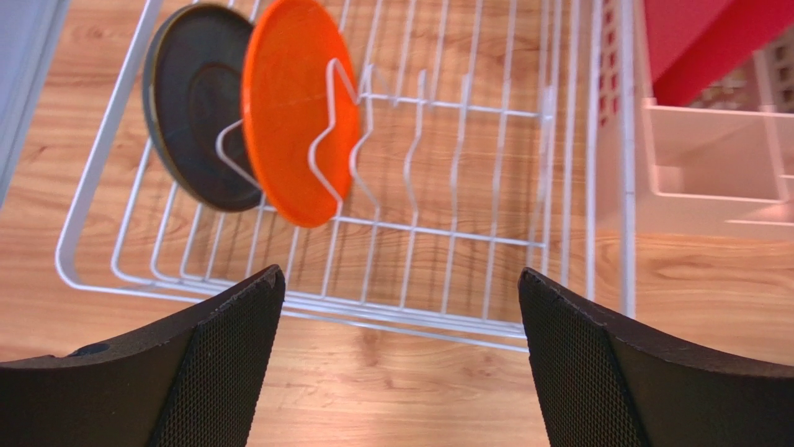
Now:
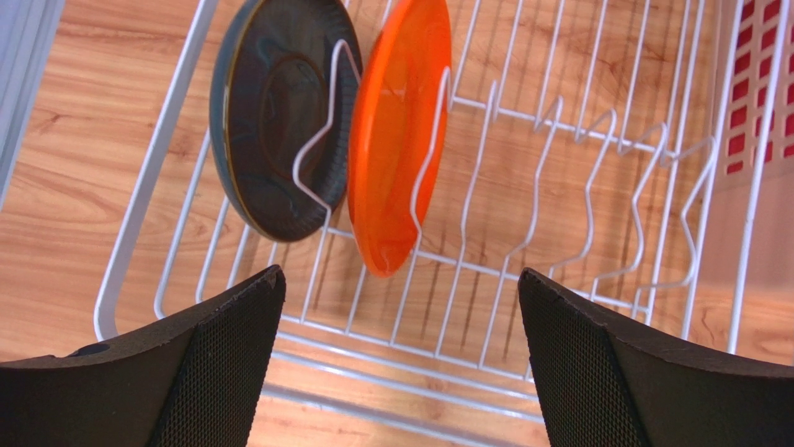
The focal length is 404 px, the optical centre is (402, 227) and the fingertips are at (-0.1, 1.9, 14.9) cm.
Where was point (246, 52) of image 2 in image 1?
[168, 63]
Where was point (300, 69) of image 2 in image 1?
[224, 76]
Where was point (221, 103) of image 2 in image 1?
[148, 101]
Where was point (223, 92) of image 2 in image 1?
[148, 91]
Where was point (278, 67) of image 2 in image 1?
[200, 74]
